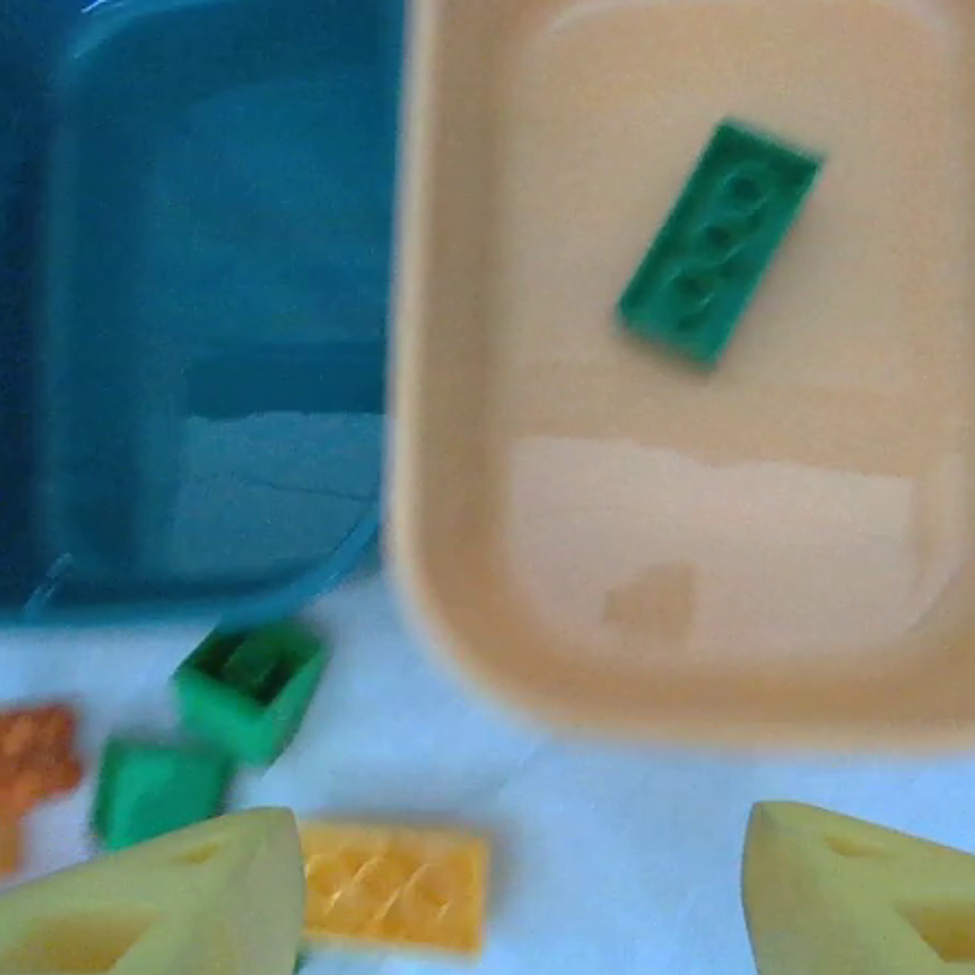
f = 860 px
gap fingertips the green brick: 193 mm
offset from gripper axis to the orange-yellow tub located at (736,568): right 65 mm, down 49 mm
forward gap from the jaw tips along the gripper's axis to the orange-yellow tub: 152 mm
